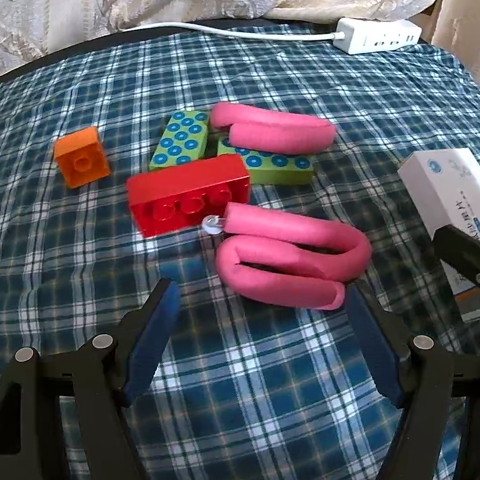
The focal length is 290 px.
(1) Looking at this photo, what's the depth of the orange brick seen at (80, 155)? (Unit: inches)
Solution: It's 6.2 in away.
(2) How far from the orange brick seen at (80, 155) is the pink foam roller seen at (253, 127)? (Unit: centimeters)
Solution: Looks like 11.3 cm.
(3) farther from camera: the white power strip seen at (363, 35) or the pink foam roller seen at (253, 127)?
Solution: Farther: the white power strip
